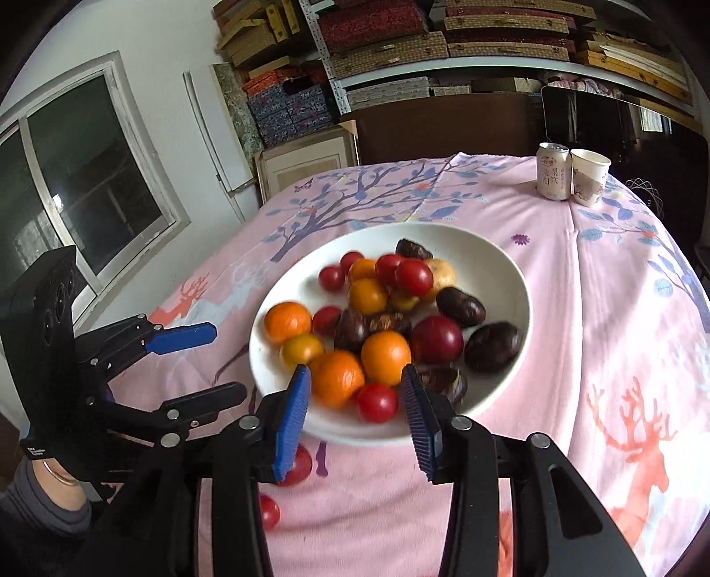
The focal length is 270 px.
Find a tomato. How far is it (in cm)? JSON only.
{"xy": [376, 401], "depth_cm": 16.7}
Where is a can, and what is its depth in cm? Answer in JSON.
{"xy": [552, 171], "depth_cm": 31.4}
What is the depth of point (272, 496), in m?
0.16
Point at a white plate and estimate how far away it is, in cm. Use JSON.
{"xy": [502, 266], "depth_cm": 22.8}
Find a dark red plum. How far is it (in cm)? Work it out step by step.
Position in the image: (436, 339)
Edge pixels: (436, 315), (436, 365)
Size in the image = 365 - 315 = 50 px
Real size ≈ 3.6 cm
Distance from the camera = focal length · real size / size in the image = 270 · 3.6 / 50 = 19.4 cm
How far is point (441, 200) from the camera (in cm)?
42.5
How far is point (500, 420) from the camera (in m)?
0.16
